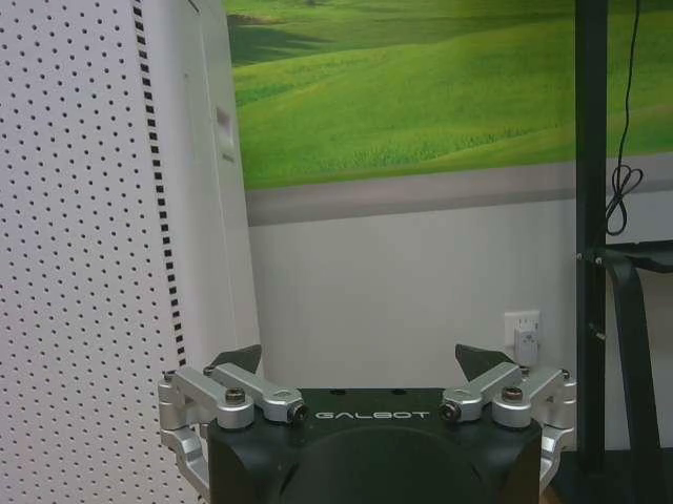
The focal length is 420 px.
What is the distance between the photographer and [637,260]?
2.438 ft

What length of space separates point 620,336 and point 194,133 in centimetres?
77.1

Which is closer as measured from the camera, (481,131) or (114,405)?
(114,405)

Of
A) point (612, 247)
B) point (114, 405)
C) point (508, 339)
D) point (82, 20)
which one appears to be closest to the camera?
point (82, 20)

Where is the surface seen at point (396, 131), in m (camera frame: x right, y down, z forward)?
(0.136, -0.287, 0.939)

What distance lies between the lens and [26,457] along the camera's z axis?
479mm

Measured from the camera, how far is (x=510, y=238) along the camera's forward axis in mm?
960

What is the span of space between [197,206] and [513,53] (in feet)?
2.625

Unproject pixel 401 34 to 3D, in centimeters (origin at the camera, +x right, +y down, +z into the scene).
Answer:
(14.2, -49.8, 91.1)

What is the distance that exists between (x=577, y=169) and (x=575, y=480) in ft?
2.195

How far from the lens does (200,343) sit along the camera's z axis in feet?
1.576

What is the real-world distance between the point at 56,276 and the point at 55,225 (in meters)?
0.057

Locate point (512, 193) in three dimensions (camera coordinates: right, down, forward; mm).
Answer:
(403, -148, 946)

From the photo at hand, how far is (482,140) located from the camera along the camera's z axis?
93.3cm

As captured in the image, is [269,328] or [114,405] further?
[269,328]

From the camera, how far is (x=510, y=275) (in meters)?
0.971

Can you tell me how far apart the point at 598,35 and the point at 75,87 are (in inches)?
34.70

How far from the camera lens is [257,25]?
922 mm

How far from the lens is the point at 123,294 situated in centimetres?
45.1

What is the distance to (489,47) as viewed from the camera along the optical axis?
0.906 m

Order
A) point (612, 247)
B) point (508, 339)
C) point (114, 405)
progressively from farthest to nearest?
point (508, 339), point (612, 247), point (114, 405)

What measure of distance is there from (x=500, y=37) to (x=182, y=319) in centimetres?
88.6

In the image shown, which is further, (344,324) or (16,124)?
(344,324)
